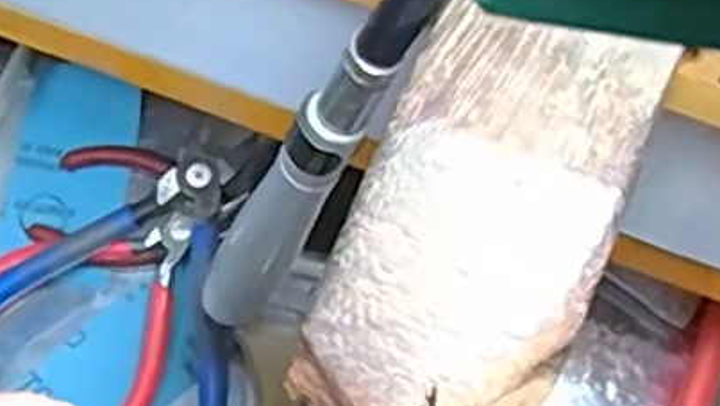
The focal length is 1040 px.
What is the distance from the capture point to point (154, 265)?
427 mm

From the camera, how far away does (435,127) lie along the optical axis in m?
0.190

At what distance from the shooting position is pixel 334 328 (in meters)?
0.181

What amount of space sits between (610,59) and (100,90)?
30.1 cm

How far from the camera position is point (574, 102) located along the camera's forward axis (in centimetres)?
19.2

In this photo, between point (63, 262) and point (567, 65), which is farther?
point (63, 262)

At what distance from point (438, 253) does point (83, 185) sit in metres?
0.291

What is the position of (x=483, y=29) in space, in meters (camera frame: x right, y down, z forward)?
(0.024, -0.033, 0.200)

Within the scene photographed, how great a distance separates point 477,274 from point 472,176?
0.018m

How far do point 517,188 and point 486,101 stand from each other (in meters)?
0.018

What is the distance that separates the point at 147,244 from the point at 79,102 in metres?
0.077

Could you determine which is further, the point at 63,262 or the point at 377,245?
the point at 63,262

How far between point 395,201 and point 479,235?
0.016 meters

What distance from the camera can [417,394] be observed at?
17.8 cm

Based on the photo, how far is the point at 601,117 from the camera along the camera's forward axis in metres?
0.191

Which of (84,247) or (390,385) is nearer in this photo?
(390,385)

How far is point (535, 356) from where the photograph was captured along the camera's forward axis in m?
0.180

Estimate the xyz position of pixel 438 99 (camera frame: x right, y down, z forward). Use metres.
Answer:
(0.015, -0.019, 0.192)

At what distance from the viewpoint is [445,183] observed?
18.7 cm

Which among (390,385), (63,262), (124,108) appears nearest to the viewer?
(390,385)

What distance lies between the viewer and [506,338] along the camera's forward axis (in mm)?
180

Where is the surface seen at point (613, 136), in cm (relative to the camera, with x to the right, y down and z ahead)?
(4.6, -1.2, 18.9)

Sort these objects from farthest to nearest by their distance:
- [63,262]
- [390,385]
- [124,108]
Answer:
[124,108] → [63,262] → [390,385]
